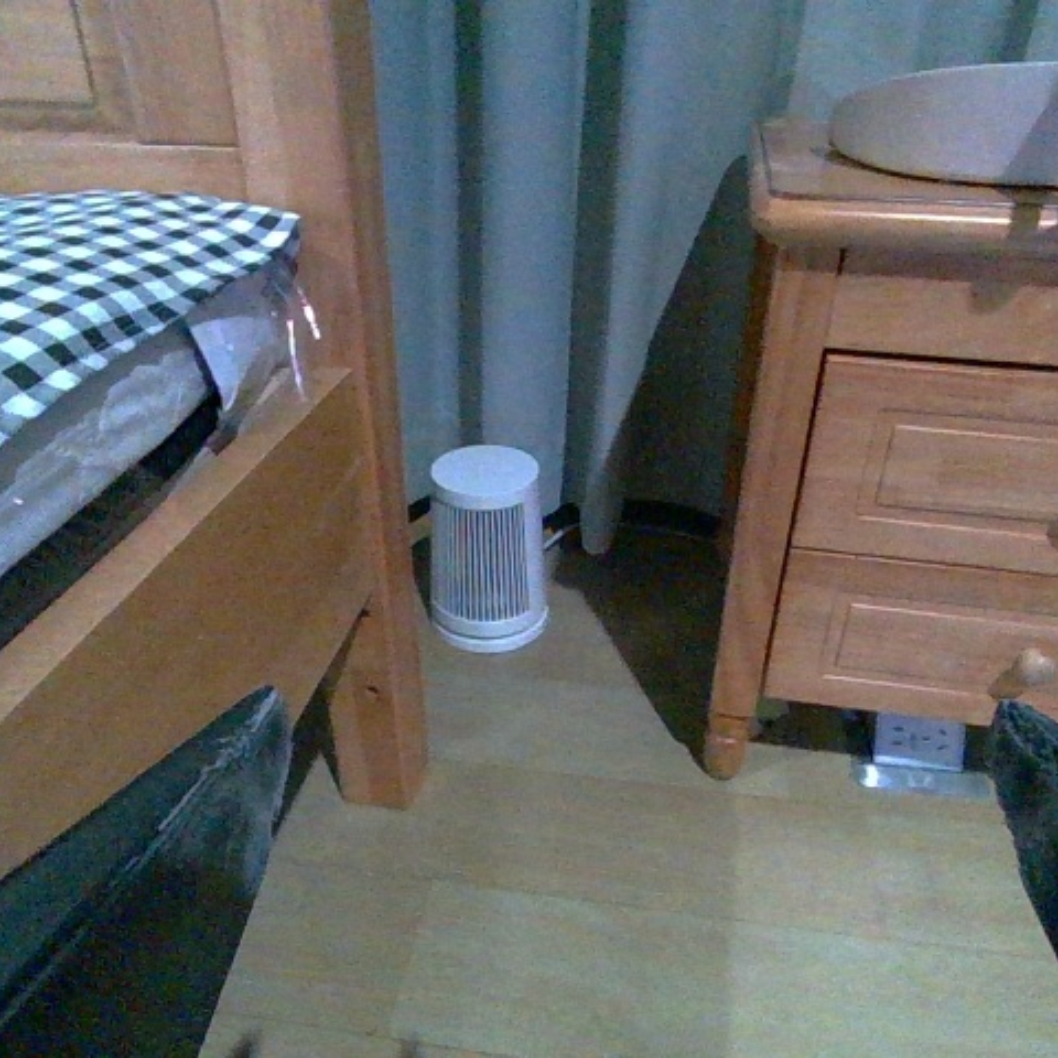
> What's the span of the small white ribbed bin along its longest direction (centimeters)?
It's 21.5 centimeters long.
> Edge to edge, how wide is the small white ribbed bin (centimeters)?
Approximately 11.3 centimeters.
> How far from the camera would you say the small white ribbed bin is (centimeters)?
87.3 centimeters.
